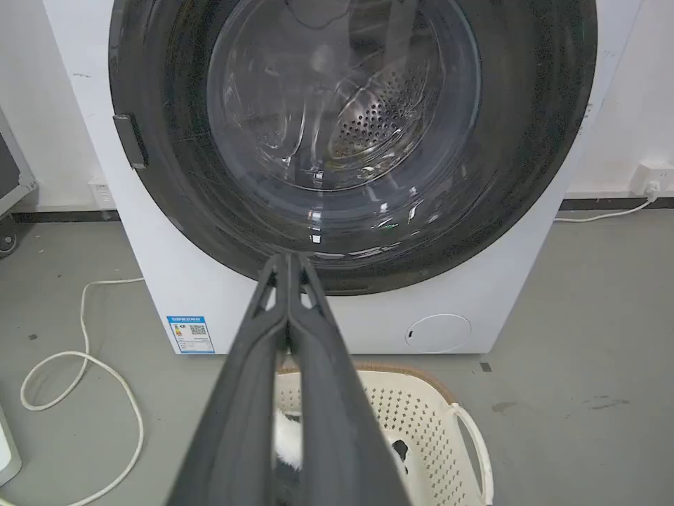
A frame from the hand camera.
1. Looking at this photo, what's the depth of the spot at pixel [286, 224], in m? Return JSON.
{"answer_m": 0.47}
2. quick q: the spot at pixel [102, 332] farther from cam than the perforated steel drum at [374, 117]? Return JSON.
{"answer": true}
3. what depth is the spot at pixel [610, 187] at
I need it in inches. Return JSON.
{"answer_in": 44}
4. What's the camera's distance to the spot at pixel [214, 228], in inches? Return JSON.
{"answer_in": 17}
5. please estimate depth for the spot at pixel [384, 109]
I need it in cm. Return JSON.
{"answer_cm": 43}
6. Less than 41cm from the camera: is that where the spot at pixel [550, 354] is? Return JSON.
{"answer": false}
